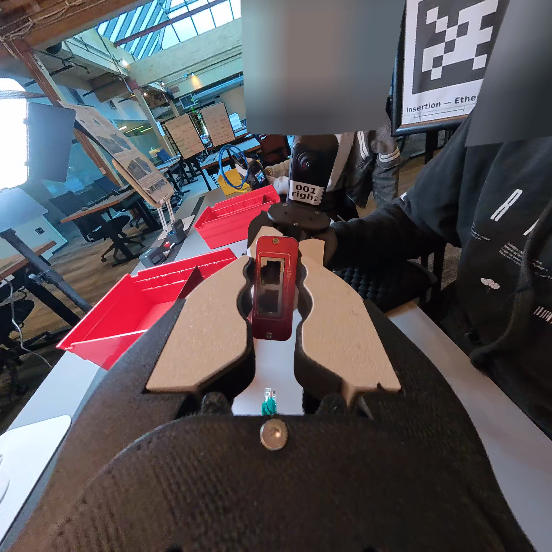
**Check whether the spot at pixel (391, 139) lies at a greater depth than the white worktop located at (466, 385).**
Yes

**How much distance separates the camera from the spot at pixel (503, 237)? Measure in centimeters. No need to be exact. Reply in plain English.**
25 cm from the camera.

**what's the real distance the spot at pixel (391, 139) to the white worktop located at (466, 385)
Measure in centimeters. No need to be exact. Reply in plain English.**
About 90 cm, straight-line.

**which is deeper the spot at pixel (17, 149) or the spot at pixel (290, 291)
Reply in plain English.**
The spot at pixel (17, 149) is deeper.

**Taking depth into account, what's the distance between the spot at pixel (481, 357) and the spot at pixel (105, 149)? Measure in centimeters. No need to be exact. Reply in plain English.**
Somewhere around 124 cm.

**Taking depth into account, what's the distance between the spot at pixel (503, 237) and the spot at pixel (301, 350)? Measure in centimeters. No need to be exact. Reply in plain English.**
Roughly 31 cm.

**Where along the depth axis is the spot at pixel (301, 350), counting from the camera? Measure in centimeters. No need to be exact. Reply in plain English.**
It's roughly 7 cm from the lens.

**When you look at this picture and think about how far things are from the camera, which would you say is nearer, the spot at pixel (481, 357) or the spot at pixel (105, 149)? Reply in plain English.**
Closer: the spot at pixel (481, 357)

